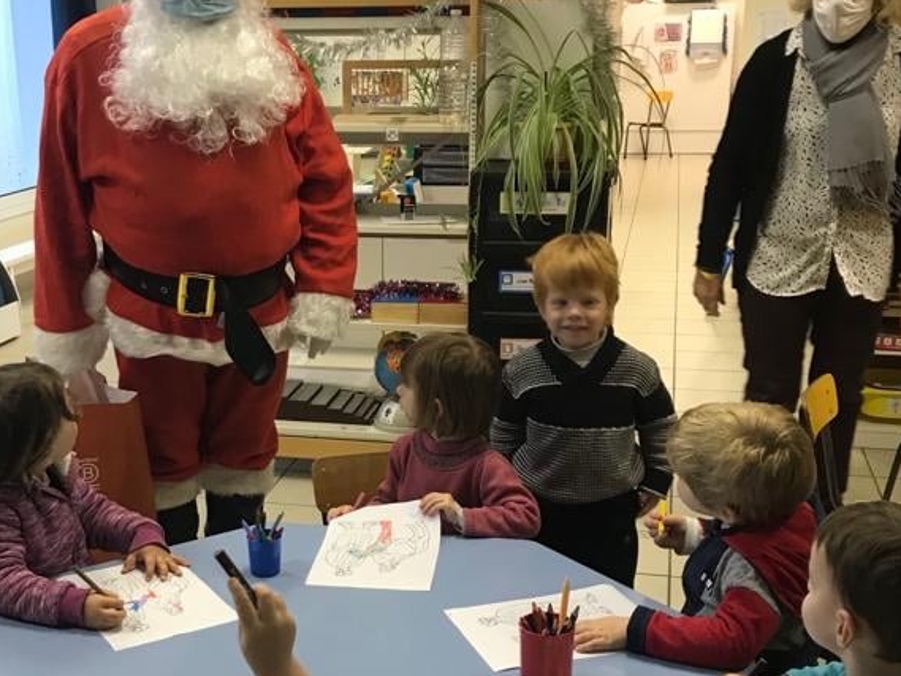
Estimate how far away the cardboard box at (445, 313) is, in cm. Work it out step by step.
Edge pixels: (418, 315), (466, 315)
Real span: about 15.7 cm
Span in pixels = 466 - 418 = 48 px
Focal length: about 1260 px
Depth = focal length * real span / span in pixels = 1260 * 15.7 / 48 = 412.1 cm
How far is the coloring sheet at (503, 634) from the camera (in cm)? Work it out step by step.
Edge pixels: (459, 635), (634, 606)
Real span: about 26.8 cm
Span in pixels = sqrt((634 - 459)^2 + (635 - 606)^2) = 177 px
Depth = focal length * real span / span in pixels = 1260 * 26.8 / 177 = 190.8 cm
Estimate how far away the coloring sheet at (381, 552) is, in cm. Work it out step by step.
Edge pixels: (316, 553), (439, 553)
Real span: about 21.1 cm
Span in pixels = 439 - 316 = 123 px
Depth = focal length * real span / span in pixels = 1260 * 21.1 / 123 = 216.1 cm
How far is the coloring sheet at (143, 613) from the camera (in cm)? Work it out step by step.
Edge pixels: (60, 580), (234, 619)
Real span: about 28.0 cm
Span in pixels = sqrt((234 - 60)^2 + (619 - 580)^2) = 178 px
Depth = focal length * real span / span in pixels = 1260 * 28.0 / 178 = 198.2 cm
